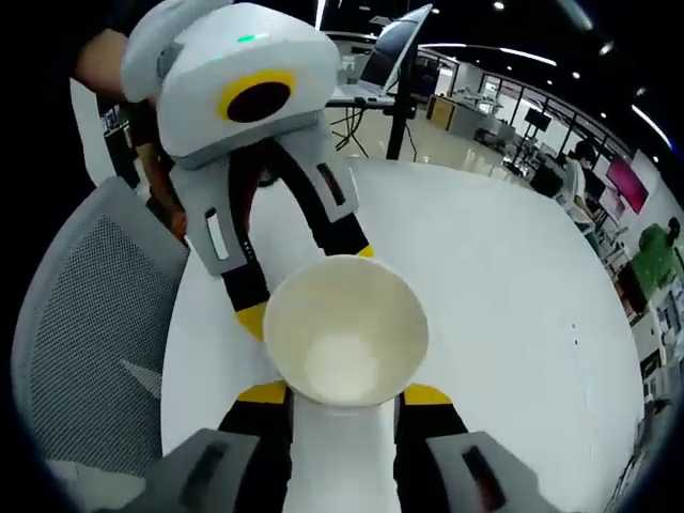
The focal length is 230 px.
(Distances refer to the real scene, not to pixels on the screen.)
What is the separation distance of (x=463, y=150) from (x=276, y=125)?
4.01m

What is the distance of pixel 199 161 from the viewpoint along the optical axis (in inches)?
3.48

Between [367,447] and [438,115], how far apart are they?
509.4 cm

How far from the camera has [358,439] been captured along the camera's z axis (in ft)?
0.51

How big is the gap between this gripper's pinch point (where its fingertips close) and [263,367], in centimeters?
10.8

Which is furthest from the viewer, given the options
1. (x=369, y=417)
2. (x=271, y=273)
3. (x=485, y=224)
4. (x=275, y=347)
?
(x=485, y=224)

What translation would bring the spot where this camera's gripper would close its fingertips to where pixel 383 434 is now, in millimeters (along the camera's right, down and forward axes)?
(24, 85, 32)

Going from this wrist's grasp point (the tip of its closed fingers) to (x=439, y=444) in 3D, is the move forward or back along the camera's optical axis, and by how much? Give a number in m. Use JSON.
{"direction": "back", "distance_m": 0.077}

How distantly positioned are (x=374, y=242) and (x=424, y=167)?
1.098 ft

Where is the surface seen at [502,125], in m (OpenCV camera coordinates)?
(3.337, -3.133, 3.020)

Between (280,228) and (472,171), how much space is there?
301.5 centimetres

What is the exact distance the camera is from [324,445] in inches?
5.93

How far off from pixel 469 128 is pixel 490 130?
61.6 cm

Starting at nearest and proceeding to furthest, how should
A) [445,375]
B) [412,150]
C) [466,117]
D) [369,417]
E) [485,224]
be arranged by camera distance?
[369,417] → [445,375] → [485,224] → [412,150] → [466,117]

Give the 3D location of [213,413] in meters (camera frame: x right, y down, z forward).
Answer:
(-0.118, 0.125, 0.151)

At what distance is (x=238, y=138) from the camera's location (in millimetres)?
88

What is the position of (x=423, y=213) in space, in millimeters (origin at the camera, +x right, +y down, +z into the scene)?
(137, -106, 357)

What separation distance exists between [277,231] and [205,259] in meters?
0.20

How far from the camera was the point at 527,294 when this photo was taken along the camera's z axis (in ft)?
0.90

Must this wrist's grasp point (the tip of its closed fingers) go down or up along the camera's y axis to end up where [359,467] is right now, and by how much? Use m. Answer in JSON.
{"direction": "down", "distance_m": 0.108}

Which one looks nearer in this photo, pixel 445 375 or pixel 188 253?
pixel 445 375

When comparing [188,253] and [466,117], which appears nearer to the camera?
[188,253]

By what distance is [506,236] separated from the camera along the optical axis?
35.9 cm

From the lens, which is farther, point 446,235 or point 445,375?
point 446,235

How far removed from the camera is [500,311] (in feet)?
0.82

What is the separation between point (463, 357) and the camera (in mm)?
210

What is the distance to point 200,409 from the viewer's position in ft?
0.49
